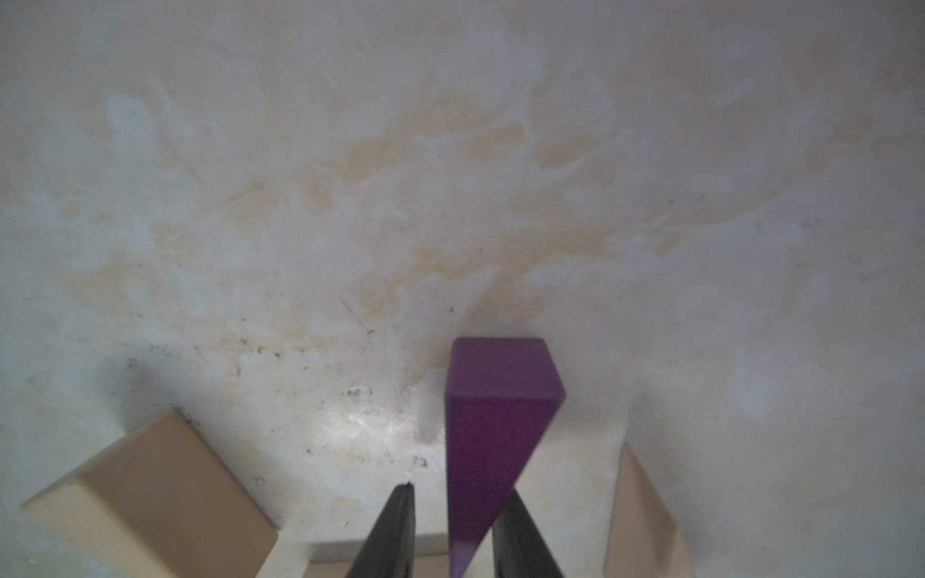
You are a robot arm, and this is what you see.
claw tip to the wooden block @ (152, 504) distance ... 9.2 cm
